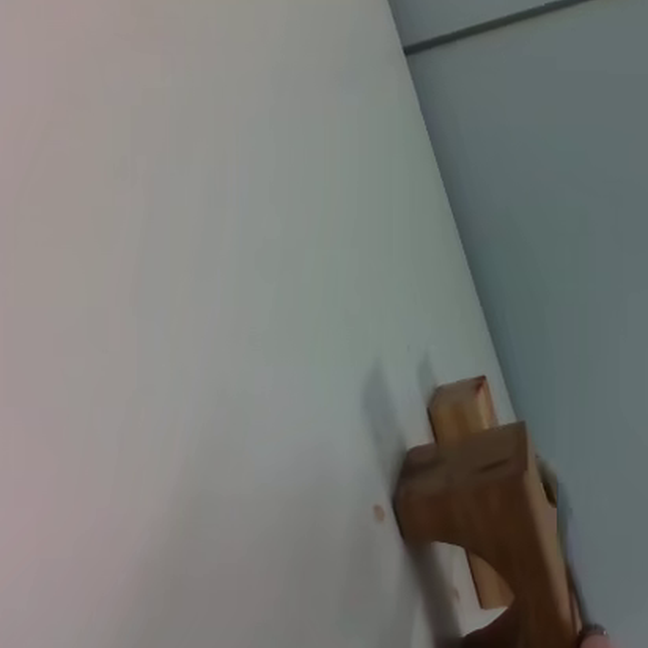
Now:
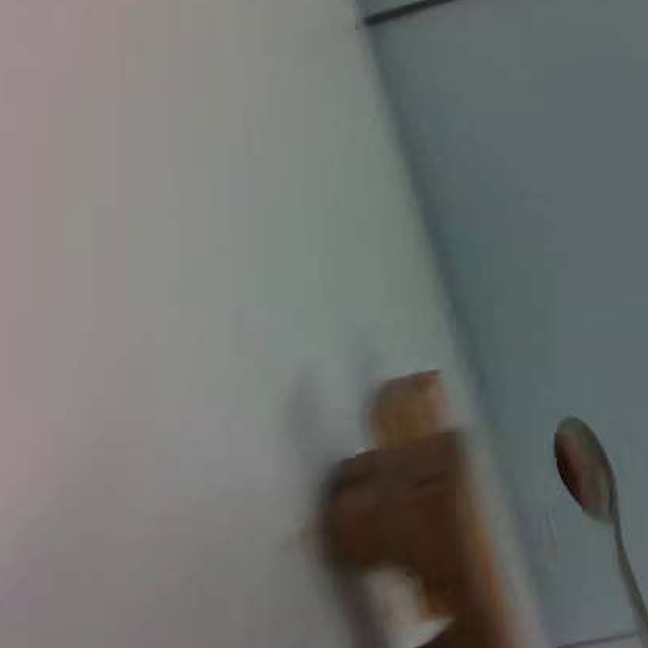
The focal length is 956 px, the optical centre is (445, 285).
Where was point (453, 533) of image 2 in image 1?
[519, 514]
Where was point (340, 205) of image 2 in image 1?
[394, 218]
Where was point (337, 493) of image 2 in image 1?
[406, 479]
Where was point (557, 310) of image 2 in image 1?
[591, 328]
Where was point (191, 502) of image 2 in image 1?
[294, 468]
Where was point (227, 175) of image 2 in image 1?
[307, 181]
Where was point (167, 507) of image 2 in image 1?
[277, 468]
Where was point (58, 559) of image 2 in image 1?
[203, 498]
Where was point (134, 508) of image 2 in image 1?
[253, 465]
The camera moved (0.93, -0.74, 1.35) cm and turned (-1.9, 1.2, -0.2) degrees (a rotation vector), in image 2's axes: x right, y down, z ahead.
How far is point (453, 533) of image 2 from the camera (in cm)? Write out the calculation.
Match in image 1: (519, 514)
Lens distortion: small
Without the rotation = (519, 514) rotated by (1.9, -1.2, 0.2) degrees = (498, 481)
Parallax in y = 481 - 533 = -52 px
Pixels from centre = 481 - 285 = 196 px
Depth = (focal length × move down - pixels from centre × move ahead) / parallax = (956 × (-0.74) - 196 × 1.35) / (-52) = (-707.44 - 264.6) / (-52) = -972.04 / (-52) = 18.7 cm
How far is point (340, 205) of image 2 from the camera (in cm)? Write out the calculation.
Match in image 1: (394, 218)
Lens distortion: small
Without the rotation = (394, 218) rotated by (1.9, -1.2, 0.2) degrees = (374, 186)
Parallax in x = 374 - 340 = 34 px
Pixels from centre = 374 - 445 = -71 px
Depth = (focal length × move right - pixels from centre × move ahead) / parallax = (956 × 0.93 - (-71) × 1.35) / 34 = (889.08 - (-95.85)) / 34 = 984.93 / 34 = 29.0 cm
